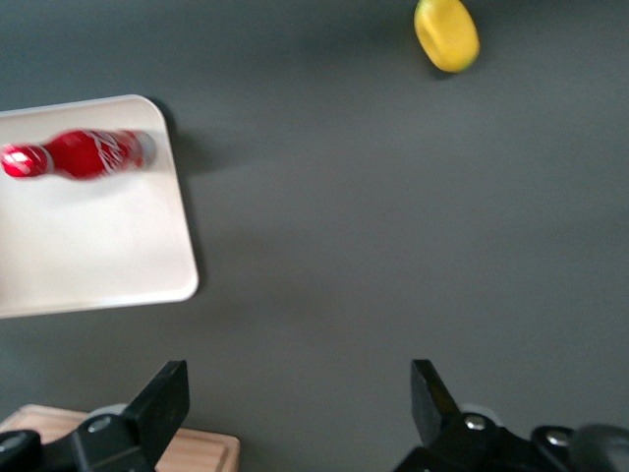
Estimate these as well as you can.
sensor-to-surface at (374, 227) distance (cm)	49
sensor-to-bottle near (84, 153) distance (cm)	35
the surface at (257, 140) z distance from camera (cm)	46
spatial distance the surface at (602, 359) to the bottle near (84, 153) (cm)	69
